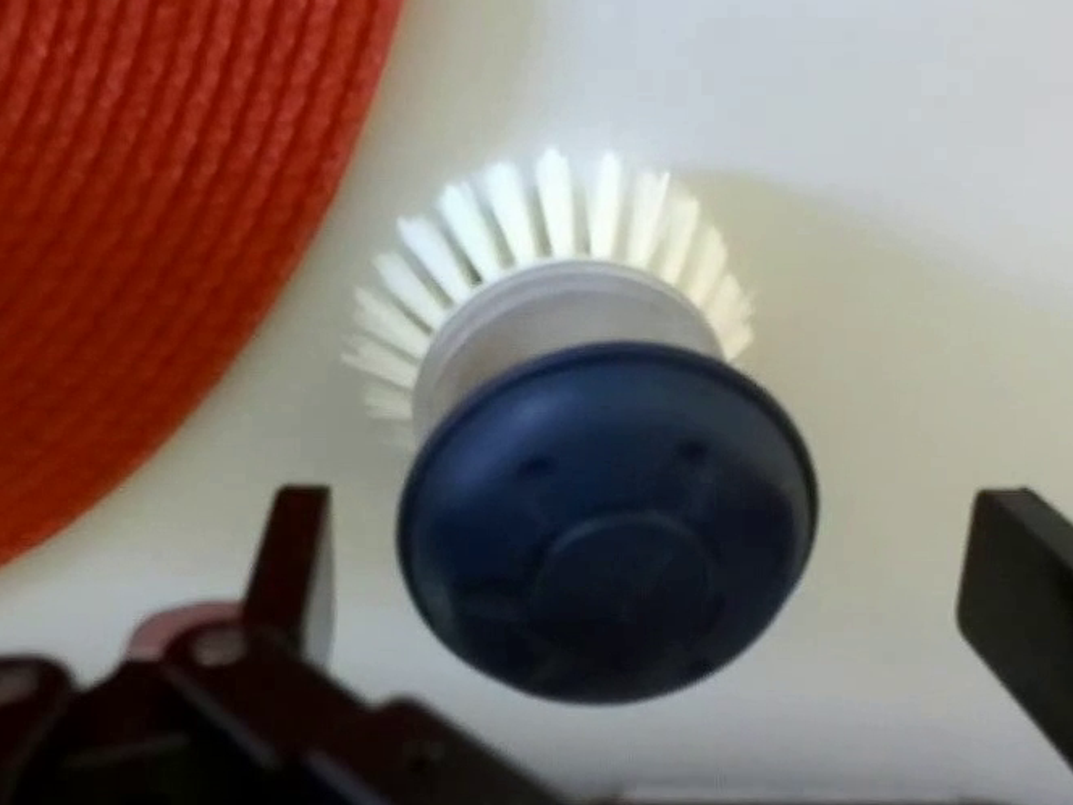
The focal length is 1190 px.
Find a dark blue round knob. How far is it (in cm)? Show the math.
Location: (605, 527)
Endpoints: (399, 522), (815, 522)
Span in pixels = 815 - 399 = 416 px
Physical span ≈ 5.5 cm
Depth = focal length × physical span / span in pixels = 1190 × 5.5 / 416 = 15.7 cm
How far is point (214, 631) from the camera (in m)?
0.117
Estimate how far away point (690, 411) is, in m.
0.148
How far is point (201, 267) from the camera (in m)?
0.211
